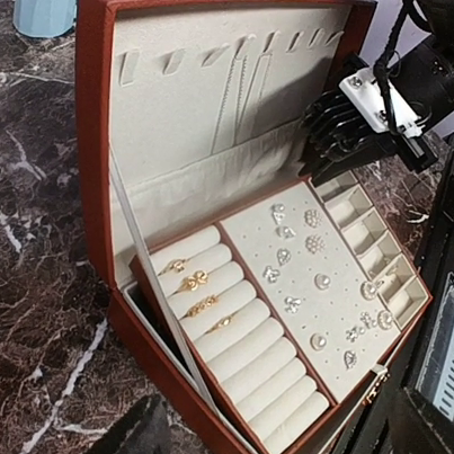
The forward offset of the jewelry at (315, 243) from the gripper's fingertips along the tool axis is 19 cm.
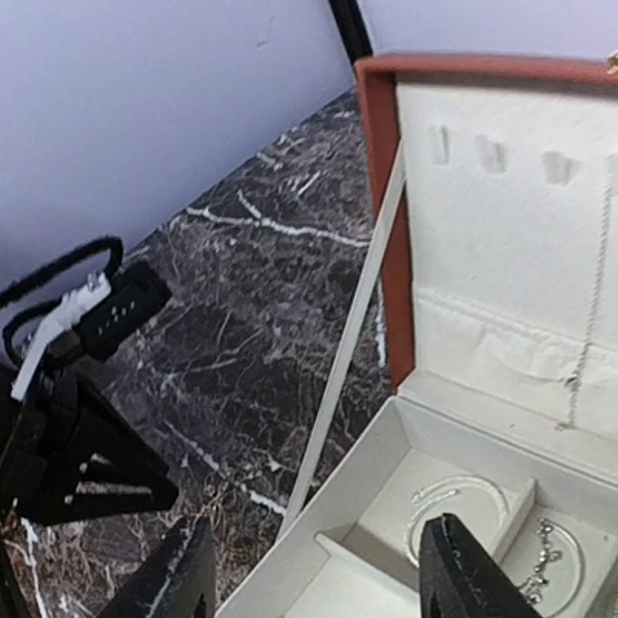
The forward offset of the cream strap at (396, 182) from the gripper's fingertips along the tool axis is 16 cm.
